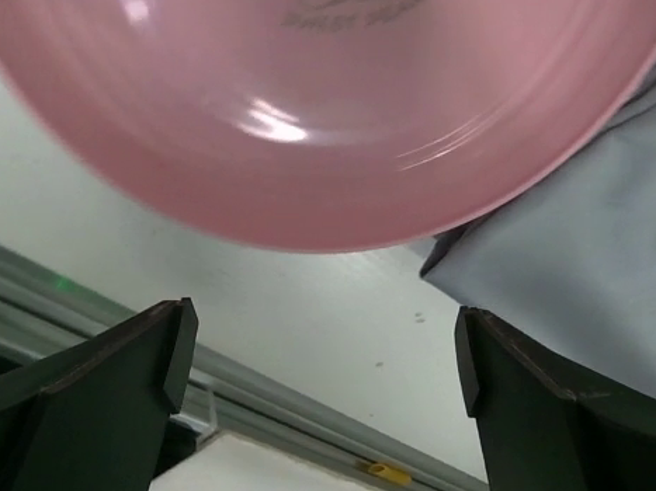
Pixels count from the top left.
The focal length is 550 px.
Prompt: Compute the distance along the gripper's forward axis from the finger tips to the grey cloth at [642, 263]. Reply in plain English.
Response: Measured along the approach axis, the fingertips are short of the grey cloth at [642, 263] by 9.2 centimeters.

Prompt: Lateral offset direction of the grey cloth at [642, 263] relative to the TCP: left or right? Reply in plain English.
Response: With the gripper as reference, the grey cloth at [642, 263] sits to the right.

